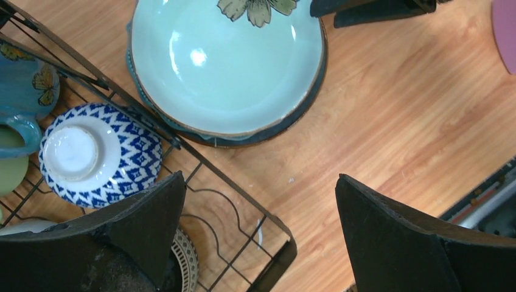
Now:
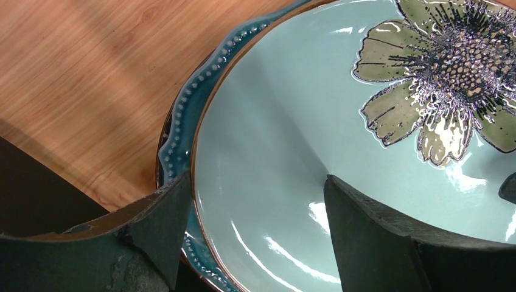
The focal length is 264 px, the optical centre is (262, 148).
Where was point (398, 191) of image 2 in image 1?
[259, 37]
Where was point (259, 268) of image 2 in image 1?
[186, 85]
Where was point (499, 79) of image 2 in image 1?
out of view
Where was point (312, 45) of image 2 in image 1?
out of view
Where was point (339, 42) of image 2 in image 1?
out of view
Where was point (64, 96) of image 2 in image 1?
[89, 22]
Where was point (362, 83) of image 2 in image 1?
out of view
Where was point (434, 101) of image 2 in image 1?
out of view
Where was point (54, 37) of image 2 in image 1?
out of view
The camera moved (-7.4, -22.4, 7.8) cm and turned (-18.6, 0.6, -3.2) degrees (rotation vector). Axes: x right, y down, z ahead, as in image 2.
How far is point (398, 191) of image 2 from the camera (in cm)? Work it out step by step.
Same point in image 1: (259, 37)
Lens distortion: small
With the camera's turn undone = (259, 37) rotated by (18.6, -0.6, 3.2) degrees = (266, -85)
Disparity in y = -85 − 191 = -276 px
Pixels from centre = -85 − 148 = -233 px
Depth = (focal length × move down − pixels from centre × move ahead) / disparity = (264 × (-22.4) − (-233) × 7.8) / (-276) = (-5913.6 − (-1817.4)) / (-276) = -4096.2 / (-276) = 14.8 cm
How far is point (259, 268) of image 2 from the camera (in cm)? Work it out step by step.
Same point in image 1: (186, 85)
Lens distortion: small
With the camera's turn undone = (186, 85) rotated by (18.6, -0.6, 3.2) degrees = (178, -23)
Disparity in y = -23 − 268 = -291 px
Pixels from centre = -23 − 148 = -171 px
Depth = (focal length × move down − pixels from centre × move ahead) / disparity = (264 × (-22.4) − (-171) × 7.8) / (-291) = (-5913.6 − (-1333.8)) / (-291) = -4579.8 / (-291) = 15.7 cm
